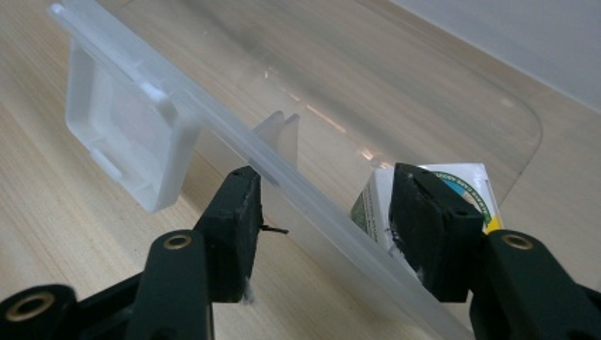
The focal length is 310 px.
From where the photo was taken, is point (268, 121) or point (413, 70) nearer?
point (268, 121)

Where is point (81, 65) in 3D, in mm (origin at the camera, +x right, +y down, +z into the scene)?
(-86, -41, 121)

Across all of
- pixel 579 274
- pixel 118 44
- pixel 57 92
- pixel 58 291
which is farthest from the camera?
pixel 57 92

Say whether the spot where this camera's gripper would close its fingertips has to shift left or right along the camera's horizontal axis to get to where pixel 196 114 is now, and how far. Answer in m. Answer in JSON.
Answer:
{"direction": "left", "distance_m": 0.042}

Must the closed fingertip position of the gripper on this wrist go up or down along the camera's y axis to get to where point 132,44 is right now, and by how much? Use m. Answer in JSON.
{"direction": "up", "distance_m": 0.048}

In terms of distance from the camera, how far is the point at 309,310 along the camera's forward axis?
161 millimetres

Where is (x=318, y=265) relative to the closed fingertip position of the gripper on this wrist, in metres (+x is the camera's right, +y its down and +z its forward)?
(0.001, 0.047, 0.058)

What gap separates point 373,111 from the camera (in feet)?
0.691

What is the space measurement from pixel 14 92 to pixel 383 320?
284 millimetres

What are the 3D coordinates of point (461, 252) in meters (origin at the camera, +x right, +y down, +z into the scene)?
(0.038, 0.019, 0.071)

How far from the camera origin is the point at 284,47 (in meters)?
0.232

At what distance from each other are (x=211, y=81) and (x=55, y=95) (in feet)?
0.360

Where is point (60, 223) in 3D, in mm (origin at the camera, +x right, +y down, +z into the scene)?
(-140, 31, 179)

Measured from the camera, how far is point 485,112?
0.211 metres

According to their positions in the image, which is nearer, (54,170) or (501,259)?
(501,259)

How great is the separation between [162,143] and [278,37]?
0.531 ft

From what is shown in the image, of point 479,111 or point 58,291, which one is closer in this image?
point 58,291

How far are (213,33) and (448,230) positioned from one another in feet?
0.752

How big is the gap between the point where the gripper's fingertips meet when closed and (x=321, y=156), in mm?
86

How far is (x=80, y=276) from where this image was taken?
0.167 metres

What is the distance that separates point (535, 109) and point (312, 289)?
0.195 metres

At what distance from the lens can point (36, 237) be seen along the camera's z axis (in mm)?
176

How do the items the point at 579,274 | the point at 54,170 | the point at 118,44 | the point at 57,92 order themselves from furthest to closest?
the point at 57,92, the point at 54,170, the point at 579,274, the point at 118,44

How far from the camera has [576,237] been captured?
0.178m

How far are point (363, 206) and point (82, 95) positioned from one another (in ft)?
0.431

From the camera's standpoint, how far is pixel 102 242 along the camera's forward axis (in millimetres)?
175

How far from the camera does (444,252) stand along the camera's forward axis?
7.1 cm
